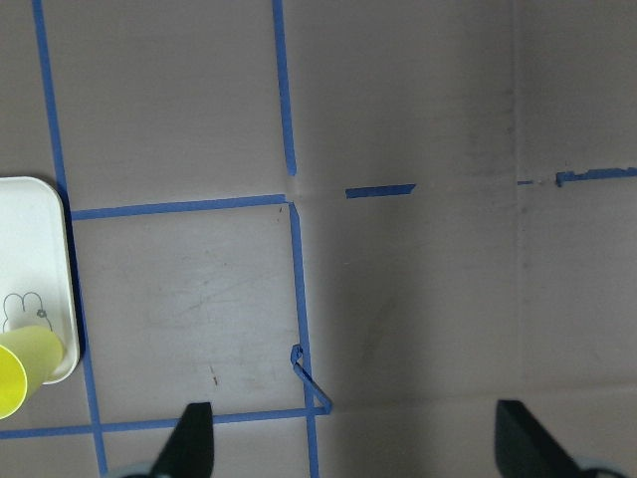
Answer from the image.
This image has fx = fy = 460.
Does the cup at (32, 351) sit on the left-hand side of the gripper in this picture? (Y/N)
Y
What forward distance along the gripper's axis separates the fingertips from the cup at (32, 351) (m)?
0.278 m
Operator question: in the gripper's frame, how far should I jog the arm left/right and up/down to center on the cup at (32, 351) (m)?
left: 0.292 m; down: 0.079 m
